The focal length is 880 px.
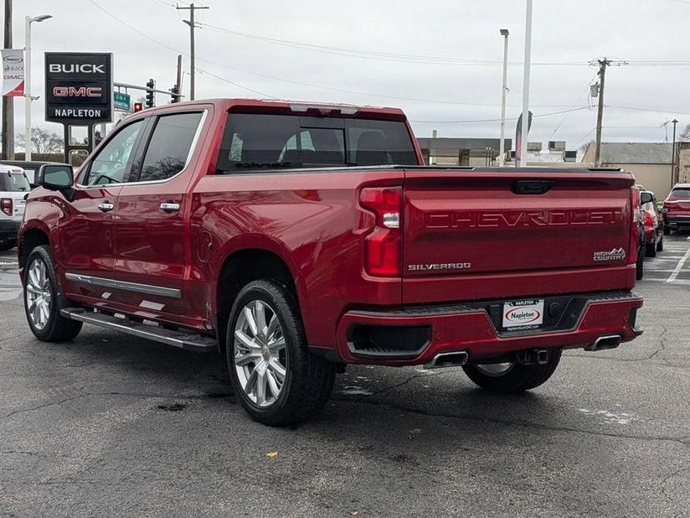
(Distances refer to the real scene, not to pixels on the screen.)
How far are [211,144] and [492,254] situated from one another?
2191mm

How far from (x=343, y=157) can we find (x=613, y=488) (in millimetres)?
3209

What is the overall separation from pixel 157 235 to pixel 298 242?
66.8 inches

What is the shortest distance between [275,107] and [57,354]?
3026 millimetres

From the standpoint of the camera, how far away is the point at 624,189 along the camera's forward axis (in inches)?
207

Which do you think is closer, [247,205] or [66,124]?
[247,205]

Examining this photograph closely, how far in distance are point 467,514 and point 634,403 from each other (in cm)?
246

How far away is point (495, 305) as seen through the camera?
4721mm

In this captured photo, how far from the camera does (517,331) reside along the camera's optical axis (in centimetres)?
481

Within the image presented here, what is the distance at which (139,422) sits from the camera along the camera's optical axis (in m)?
5.34

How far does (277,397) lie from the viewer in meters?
5.06

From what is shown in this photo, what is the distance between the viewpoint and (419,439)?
503 centimetres

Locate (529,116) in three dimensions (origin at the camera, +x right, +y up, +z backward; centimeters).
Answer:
(657, 505, -3130)

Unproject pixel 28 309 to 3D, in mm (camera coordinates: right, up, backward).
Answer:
(-2958, -474, -8226)

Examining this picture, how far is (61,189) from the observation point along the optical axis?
732 centimetres

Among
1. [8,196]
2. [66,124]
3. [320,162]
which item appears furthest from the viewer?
[66,124]

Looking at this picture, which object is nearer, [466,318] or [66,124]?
[466,318]

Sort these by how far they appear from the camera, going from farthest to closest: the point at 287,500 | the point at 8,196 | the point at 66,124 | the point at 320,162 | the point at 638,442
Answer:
the point at 66,124
the point at 8,196
the point at 320,162
the point at 638,442
the point at 287,500

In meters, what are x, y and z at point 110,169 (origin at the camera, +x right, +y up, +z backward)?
(-1.89, 0.72, -7.07)

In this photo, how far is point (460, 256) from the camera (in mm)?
4586

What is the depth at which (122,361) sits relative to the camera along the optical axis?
7181 mm

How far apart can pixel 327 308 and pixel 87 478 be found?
1471 mm

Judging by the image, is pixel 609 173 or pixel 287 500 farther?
pixel 609 173
